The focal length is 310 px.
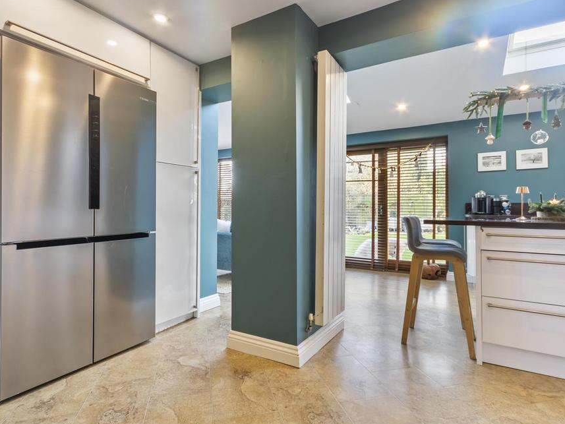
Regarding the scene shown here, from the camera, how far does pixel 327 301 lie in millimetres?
2177

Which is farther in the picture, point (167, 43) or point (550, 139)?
point (550, 139)

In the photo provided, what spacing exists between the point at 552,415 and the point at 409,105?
3.34 metres

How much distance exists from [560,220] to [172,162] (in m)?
2.82

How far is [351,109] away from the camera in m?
4.12

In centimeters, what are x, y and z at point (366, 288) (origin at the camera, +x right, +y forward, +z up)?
(108, 409, -99)

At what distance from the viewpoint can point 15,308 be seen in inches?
62.0

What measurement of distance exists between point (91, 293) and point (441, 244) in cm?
253

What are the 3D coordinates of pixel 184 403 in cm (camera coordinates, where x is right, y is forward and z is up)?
(-50, 159, -98)

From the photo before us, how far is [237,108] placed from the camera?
2238mm

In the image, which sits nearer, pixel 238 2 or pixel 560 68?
pixel 238 2

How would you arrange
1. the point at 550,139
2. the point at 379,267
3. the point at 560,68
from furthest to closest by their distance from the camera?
the point at 379,267
the point at 550,139
the point at 560,68

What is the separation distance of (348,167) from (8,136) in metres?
4.83

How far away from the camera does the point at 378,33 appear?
2.09m

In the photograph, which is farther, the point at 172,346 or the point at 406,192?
the point at 406,192

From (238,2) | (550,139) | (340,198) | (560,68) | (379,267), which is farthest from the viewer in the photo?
(379,267)

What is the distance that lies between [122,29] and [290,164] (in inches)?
61.5

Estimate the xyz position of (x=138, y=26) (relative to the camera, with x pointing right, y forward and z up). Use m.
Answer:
(-1.04, 2.25, 1.34)

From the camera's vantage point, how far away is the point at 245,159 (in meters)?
2.21

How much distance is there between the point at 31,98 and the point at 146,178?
0.78m

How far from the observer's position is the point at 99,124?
1.93m

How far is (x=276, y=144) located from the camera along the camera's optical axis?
2.08 meters

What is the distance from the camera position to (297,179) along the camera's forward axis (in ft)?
6.64
